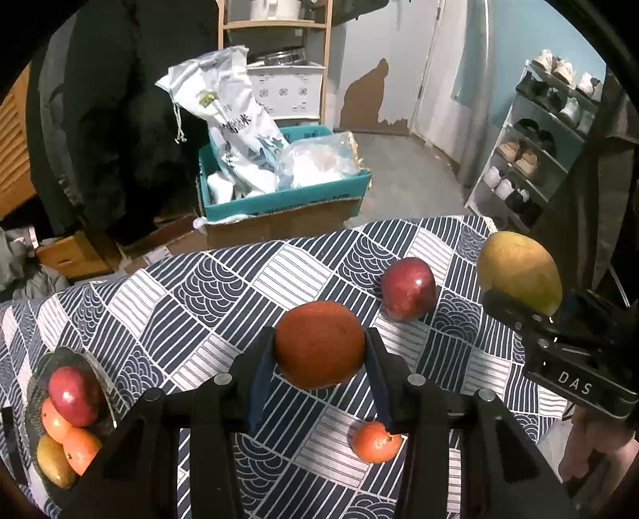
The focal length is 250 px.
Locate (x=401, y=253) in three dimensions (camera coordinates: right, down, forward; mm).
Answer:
(124, -23, 346)

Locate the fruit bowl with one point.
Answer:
[38,383]

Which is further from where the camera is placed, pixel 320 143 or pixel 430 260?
pixel 320 143

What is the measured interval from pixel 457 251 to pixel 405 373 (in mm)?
355

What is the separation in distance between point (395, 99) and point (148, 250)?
5.620ft

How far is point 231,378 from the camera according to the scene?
0.074 metres

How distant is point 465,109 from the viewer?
1127mm

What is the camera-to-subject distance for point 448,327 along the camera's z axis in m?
0.293

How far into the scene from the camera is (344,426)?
216 mm

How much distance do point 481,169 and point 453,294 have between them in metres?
1.245

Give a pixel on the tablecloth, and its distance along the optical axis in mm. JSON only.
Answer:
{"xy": [224, 296], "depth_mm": 279}

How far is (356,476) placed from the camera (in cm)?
17.7

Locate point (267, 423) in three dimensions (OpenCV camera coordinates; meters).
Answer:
(-0.050, 0.155, 0.207)

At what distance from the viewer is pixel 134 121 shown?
1.136 ft

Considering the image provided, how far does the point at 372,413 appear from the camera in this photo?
0.227 m

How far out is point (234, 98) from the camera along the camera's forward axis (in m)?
0.417

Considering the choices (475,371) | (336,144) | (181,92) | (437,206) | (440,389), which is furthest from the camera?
(437,206)

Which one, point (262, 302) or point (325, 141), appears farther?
point (325, 141)

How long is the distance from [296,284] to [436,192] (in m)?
1.184
